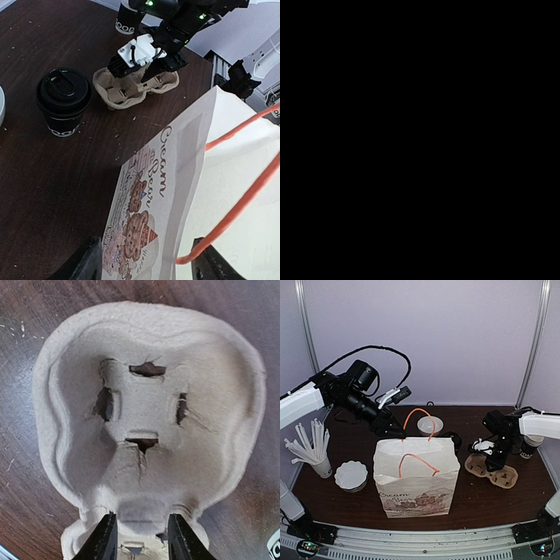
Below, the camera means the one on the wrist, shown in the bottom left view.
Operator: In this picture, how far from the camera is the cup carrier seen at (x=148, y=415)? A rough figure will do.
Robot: about 13 cm
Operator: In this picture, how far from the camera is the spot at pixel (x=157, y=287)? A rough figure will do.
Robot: about 10 cm
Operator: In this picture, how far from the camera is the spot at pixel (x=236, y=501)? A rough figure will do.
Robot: about 16 cm
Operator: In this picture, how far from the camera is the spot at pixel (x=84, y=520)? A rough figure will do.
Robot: about 10 cm
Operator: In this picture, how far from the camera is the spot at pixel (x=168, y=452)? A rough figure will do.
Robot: about 13 cm
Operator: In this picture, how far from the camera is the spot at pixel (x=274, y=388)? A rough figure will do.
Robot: about 13 cm
